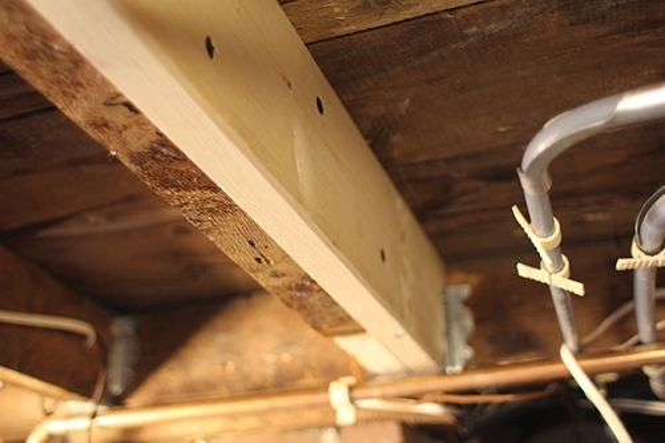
Tell which is farther away: the pipe strap near (552, 277) or the metal bracket on joist near (458, 327). Answer in a sentence. -> Between the pipe strap near (552, 277) and the metal bracket on joist near (458, 327), the greater distance from the camera belongs to the metal bracket on joist.
Is the breadth of the metal bracket on joist near (458, 327) smaller than 0.07 ft? Yes or no? -> No.
Can you estimate how long the metal bracket on joist near (458, 327) is? Answer in a sentence. -> The span of the metal bracket on joist near (458, 327) along its longest direction is 0.4 ft.
Give the true size of the pipe strap near (552, 277) along its longest axis. Answer in a sentence. -> Lengthwise, the pipe strap near (552, 277) comes in at around 0.2 ft.
What's the spatial distance between the pipe strap near (552, 277) and the metal bracket on joist near (458, 327)? Answer in a sentence. -> The straight-line distance between the pipe strap near (552, 277) and the metal bracket on joist near (458, 327) is 1.0 ft.
